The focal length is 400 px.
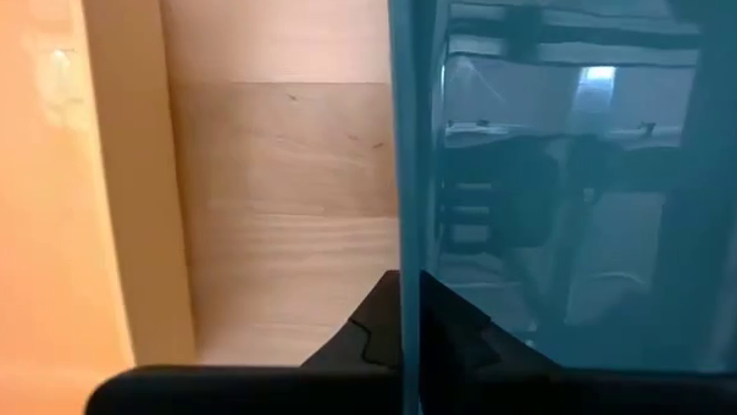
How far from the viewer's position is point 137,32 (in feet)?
0.37

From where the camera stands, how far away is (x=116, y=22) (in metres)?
0.10

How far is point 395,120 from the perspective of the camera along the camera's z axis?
13.8cm

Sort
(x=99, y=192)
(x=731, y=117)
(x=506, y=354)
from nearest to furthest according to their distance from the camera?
(x=506, y=354), (x=99, y=192), (x=731, y=117)

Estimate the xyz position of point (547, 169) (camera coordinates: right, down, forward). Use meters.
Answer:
(0.062, -0.013, 0.136)

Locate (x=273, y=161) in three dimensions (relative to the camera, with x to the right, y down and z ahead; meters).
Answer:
(-0.035, -0.017, 0.145)

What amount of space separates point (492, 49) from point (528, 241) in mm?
67

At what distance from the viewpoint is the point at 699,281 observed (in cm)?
14.2

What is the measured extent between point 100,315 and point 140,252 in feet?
0.26

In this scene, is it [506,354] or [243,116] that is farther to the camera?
[243,116]

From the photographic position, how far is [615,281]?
0.14 m

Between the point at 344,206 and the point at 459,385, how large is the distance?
0.09m

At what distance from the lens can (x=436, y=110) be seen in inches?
5.28

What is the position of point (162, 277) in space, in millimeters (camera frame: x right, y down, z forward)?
(-67, 23, 127)

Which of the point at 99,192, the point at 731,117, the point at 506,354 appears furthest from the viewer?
the point at 731,117

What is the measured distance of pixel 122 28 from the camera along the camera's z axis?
10.5 centimetres

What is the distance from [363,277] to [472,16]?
0.10m

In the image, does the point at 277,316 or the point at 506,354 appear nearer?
the point at 506,354

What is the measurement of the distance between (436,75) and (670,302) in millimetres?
120

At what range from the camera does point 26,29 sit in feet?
0.45

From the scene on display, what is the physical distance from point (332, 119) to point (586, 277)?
0.358ft

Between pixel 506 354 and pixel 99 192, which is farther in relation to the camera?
pixel 99 192

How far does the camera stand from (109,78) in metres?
0.10
